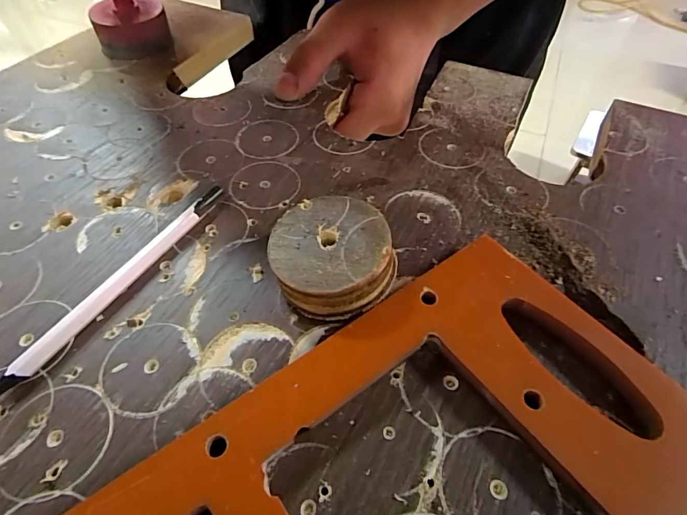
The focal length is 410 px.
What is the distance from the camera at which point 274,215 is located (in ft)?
0.623

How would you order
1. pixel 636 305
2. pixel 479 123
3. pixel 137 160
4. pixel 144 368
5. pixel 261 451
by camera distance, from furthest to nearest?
pixel 479 123 > pixel 137 160 > pixel 636 305 > pixel 144 368 > pixel 261 451

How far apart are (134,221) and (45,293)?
0.151 feet

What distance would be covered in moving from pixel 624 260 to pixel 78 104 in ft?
1.003

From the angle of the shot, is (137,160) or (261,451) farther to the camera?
(137,160)

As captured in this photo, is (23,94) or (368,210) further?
(23,94)

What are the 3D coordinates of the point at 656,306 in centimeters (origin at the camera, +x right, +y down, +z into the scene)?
(12.2, 1.9, 16.3)

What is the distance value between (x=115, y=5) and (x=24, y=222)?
17.5 centimetres

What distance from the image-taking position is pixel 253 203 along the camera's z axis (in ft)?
0.637

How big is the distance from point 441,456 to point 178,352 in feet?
0.316

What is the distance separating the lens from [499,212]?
0.629 ft

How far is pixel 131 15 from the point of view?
273 mm

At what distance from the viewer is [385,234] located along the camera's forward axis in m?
0.151

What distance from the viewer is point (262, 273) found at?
16.7 centimetres

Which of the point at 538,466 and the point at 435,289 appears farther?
the point at 435,289

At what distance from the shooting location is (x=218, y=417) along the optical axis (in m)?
0.124

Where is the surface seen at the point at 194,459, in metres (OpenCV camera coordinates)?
(-0.043, 0.058, 0.116)

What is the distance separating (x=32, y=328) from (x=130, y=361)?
4.4cm

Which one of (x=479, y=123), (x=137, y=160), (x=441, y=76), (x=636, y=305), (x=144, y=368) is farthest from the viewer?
(x=441, y=76)

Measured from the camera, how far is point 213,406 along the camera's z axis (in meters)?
0.134

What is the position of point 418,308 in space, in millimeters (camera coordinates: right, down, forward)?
(27, 19, 148)

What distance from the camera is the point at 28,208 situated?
19.0cm

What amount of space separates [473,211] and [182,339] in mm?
139
